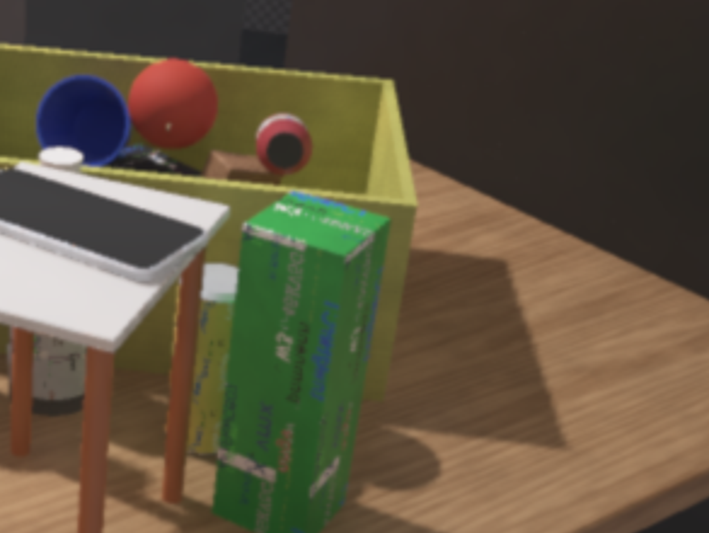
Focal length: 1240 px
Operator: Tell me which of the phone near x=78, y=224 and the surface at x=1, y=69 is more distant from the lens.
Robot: surface at x=1, y=69
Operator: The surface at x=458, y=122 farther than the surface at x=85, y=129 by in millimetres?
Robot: 309
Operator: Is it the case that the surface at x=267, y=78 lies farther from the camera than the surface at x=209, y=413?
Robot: yes
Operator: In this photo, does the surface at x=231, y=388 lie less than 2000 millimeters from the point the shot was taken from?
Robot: yes
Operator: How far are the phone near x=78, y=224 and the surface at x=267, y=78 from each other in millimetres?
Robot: 518
